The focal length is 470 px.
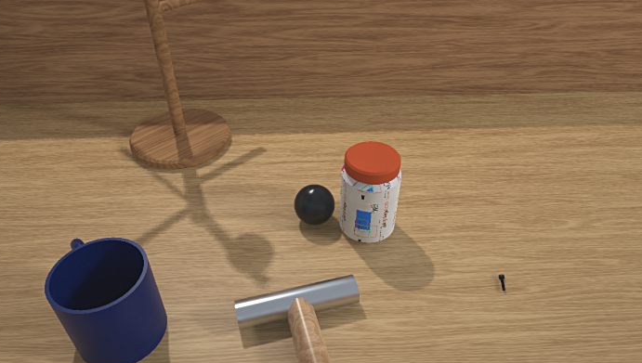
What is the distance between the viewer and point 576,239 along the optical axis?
0.51 metres

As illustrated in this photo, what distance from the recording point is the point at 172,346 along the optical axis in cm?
40.7

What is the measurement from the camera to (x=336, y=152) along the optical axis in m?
0.63

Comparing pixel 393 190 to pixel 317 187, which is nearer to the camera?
pixel 393 190

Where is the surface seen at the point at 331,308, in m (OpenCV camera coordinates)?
(0.009, 0.115, 0.428)

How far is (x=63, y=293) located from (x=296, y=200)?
231 millimetres

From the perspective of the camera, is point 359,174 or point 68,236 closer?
point 359,174

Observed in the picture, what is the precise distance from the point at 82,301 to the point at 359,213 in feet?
0.87

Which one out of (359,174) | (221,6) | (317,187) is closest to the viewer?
(359,174)

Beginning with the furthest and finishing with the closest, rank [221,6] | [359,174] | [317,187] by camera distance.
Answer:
[221,6], [317,187], [359,174]

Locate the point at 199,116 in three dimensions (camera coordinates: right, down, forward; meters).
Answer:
(-0.173, -0.093, 0.670)

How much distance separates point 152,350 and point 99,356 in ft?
0.14

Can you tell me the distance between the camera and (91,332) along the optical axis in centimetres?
35.7

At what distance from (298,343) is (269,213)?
181 millimetres

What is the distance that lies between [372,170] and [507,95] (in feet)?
1.37

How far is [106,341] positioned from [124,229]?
0.566 ft

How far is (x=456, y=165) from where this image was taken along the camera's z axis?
608 millimetres

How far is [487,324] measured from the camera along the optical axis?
0.43 m

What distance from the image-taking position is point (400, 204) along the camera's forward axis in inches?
21.63

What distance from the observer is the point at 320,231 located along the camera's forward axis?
1.690ft

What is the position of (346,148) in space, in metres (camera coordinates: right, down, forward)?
(0.034, -0.045, 0.637)

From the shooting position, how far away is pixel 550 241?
50.5 centimetres
